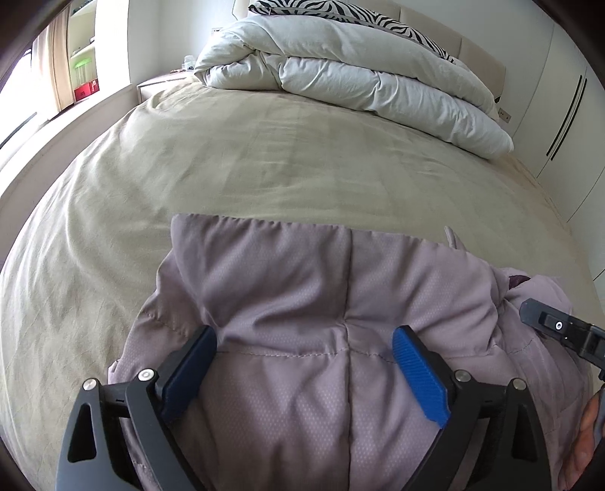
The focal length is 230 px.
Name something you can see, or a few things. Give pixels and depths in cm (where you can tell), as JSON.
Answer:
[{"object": "rumpled white duvet", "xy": [359, 76], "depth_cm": 42.3}, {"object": "zebra-striped pillow", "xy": [340, 14]}]

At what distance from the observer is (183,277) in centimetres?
11.8

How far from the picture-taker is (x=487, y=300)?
0.111 m

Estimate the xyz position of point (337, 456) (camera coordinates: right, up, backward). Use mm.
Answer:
(16, -88, -75)

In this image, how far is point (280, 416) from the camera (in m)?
0.087

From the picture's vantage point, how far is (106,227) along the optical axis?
172 millimetres

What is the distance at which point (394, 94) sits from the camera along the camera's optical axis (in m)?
0.436

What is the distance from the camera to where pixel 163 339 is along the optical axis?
10.4cm

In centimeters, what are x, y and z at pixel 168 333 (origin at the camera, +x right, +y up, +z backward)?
(-7.5, -4.0, -10.8)

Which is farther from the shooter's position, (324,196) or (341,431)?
(324,196)

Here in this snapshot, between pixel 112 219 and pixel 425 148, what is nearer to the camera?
pixel 112 219

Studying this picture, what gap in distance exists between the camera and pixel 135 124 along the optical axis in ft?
1.036

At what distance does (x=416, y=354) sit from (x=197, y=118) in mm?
461

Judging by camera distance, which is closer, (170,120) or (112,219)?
(112,219)

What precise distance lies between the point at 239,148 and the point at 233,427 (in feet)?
1.027

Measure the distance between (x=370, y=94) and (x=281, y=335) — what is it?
0.598 m

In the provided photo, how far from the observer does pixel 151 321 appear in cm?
10.7

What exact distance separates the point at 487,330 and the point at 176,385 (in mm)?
168
